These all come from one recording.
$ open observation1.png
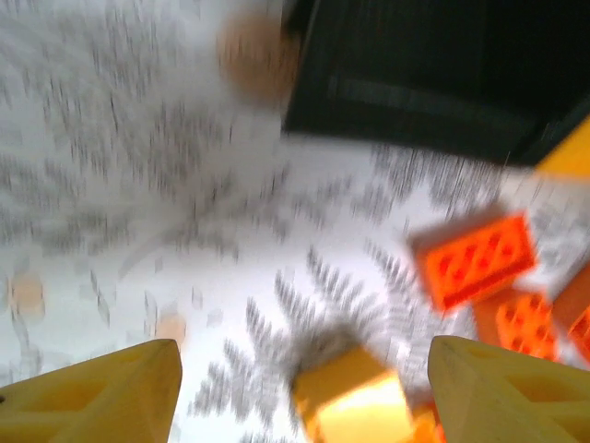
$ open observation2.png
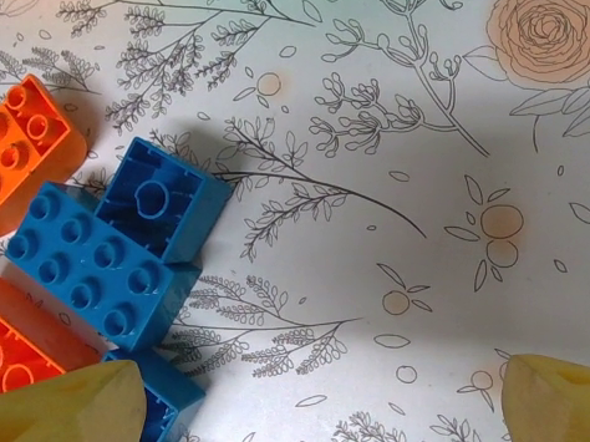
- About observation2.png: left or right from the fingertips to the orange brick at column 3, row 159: left
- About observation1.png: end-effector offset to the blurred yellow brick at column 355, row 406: right: 21mm / down: 59mm / forward: 29mm
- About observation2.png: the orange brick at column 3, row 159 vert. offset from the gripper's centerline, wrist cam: up: 9mm
